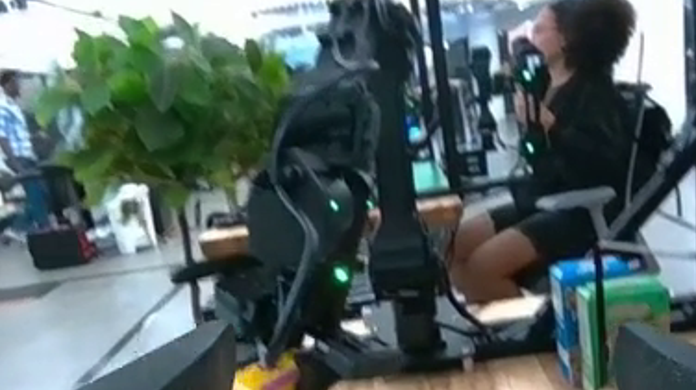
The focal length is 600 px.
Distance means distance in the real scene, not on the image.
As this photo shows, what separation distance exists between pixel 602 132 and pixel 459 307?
4.352ft

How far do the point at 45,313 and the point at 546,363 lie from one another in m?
4.256

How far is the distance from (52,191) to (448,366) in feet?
17.258

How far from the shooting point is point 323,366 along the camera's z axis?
1.566ft

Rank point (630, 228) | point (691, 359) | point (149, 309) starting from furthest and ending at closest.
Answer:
point (149, 309) → point (630, 228) → point (691, 359)

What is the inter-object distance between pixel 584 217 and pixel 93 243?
4.592 m

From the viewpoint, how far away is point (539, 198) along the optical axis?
6.366 ft

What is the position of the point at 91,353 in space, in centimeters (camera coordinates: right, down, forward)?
(-141.5, 88.3, 330.8)

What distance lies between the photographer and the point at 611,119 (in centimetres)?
188.2

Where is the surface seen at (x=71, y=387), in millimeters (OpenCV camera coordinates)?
(-1345, 939, 2898)

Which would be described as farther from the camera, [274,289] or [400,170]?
[400,170]

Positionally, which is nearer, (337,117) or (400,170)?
(337,117)

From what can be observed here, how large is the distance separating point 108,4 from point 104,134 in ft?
16.474

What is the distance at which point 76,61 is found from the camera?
1.693 ft

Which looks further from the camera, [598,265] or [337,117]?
[598,265]

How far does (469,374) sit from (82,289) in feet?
15.110

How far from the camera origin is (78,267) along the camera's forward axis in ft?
17.212

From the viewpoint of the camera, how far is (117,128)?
49.5 cm

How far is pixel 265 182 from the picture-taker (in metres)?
0.431

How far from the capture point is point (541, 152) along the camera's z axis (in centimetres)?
194.4

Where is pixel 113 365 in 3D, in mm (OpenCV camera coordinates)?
(-1203, 879, 3070)

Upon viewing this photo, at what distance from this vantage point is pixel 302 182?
417 millimetres

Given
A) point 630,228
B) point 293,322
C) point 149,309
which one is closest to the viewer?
point 293,322
